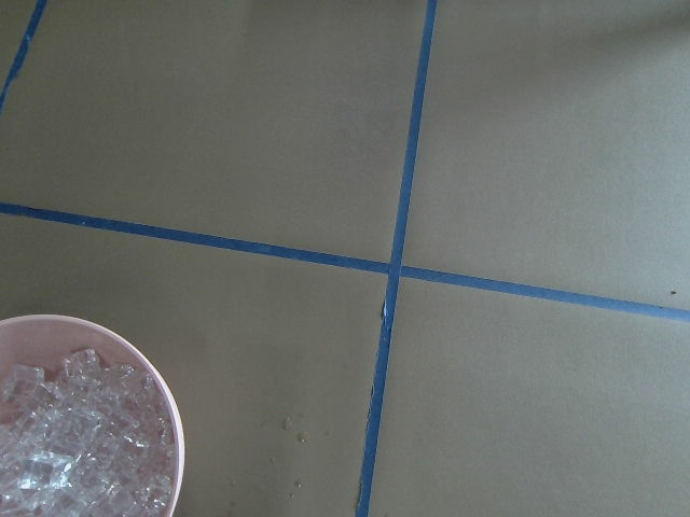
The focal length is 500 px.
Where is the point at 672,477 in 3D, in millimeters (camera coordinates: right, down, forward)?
(279, 189, 424)

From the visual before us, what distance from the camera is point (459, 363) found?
0.44 meters

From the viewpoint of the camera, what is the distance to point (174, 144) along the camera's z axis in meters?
0.48

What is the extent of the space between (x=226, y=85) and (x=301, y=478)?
375 mm

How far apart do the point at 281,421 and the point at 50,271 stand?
0.809 ft

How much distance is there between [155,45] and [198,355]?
31.8cm

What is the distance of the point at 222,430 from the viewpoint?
418mm

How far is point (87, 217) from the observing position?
18.10 inches

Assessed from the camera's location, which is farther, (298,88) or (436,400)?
(298,88)

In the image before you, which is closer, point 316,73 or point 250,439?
point 250,439

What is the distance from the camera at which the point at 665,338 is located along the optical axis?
45.4 centimetres

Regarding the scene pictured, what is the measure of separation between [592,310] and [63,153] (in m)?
0.52

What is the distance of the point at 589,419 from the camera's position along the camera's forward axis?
17.06 inches

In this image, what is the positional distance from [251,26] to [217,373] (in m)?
0.35

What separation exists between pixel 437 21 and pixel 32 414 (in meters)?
0.52

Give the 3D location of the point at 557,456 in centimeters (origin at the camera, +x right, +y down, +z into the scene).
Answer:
(18.0, 17.0, 42.5)

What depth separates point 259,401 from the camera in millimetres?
425

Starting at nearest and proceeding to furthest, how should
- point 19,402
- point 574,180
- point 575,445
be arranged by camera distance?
point 19,402 < point 575,445 < point 574,180

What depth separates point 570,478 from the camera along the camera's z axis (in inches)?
16.56

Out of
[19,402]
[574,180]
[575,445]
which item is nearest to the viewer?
[19,402]

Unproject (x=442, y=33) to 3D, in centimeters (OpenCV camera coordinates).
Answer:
(10.1, -23.5, 52.5)

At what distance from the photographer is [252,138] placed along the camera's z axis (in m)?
0.49

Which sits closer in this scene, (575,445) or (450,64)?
(575,445)
